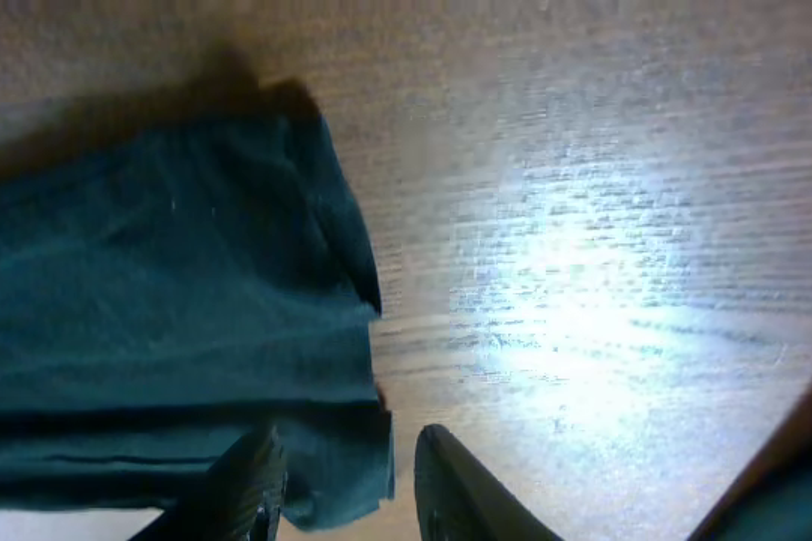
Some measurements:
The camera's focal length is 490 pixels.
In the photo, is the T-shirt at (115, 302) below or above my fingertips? above
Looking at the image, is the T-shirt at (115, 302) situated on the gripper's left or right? left
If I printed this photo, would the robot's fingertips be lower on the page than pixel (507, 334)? yes
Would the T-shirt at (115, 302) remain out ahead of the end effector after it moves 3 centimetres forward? yes
